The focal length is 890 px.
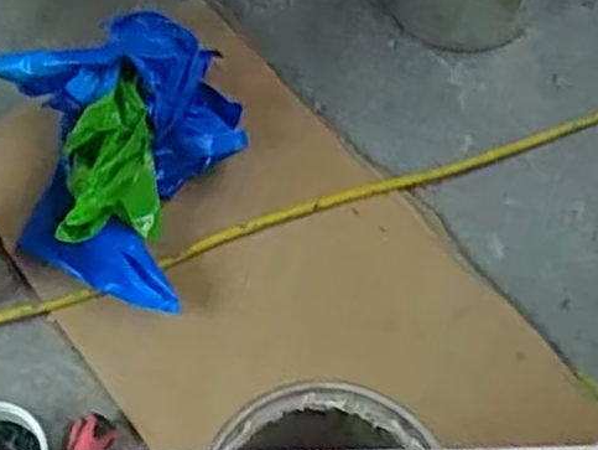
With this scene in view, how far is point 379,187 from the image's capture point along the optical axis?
2.807 ft

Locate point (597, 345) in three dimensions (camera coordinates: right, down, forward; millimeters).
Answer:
(265, 107, 818)

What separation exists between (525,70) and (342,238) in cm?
28.3

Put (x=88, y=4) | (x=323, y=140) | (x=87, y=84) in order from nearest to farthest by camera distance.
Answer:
(x=87, y=84) → (x=323, y=140) → (x=88, y=4)

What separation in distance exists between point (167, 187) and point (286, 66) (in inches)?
7.71

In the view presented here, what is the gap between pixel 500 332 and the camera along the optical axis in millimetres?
796

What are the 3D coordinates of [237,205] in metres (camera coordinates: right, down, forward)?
(-0.058, -0.019, 0.833)

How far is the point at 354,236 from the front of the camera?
2.717ft

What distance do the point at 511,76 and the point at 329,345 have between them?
352mm

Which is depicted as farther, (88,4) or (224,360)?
(88,4)

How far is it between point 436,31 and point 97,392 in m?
0.507

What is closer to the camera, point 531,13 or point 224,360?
point 224,360

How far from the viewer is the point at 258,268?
811 millimetres

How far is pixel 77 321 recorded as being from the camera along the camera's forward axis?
0.787 meters

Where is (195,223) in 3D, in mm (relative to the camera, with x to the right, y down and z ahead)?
(-95, -1, 814)

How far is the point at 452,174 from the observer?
0.874 m

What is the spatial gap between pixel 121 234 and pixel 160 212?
0.041 meters

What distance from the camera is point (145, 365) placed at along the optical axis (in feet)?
2.577

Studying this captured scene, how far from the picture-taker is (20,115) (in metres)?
0.880

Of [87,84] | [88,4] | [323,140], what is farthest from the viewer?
[88,4]

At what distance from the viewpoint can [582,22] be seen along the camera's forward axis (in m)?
0.965

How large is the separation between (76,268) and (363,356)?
0.265m

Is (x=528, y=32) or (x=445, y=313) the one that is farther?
(x=528, y=32)
